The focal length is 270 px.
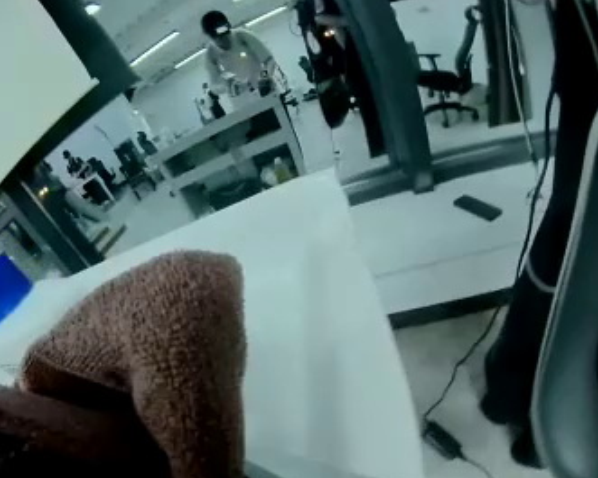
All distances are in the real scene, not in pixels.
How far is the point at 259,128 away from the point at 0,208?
1646mm

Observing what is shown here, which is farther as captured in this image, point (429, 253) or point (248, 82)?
point (248, 82)

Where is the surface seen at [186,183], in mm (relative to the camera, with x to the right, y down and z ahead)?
(-834, -467, 2040)

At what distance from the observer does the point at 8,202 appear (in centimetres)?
79.5

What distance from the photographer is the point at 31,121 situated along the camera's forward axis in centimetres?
67.5

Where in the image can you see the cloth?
[152,350]

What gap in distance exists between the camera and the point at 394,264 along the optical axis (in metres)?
0.784

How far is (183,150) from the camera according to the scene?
1.875 m

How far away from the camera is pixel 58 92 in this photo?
662 millimetres

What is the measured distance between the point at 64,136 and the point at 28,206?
47.7 cm

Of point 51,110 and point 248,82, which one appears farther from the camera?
point 248,82

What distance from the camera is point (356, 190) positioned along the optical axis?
3.668 ft

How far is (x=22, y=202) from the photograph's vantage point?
85.4cm

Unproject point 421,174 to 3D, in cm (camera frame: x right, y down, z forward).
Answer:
(43.5, -23.2, 102.8)

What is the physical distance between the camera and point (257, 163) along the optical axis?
2.109m

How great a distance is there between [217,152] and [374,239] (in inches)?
58.37

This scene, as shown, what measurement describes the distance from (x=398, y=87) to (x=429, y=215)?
404 millimetres
